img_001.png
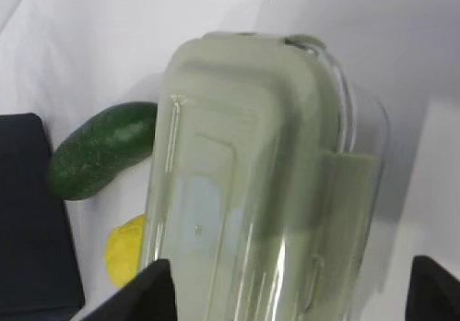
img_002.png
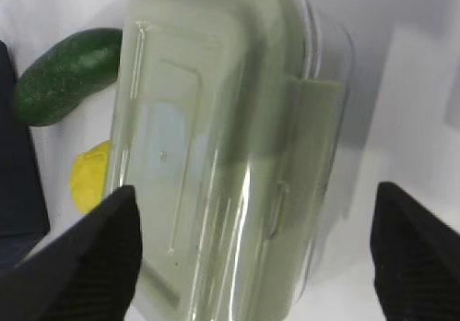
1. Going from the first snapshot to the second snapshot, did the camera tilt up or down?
Down.
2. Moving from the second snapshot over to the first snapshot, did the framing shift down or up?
Up.
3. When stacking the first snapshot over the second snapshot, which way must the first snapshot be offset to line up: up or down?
Up.
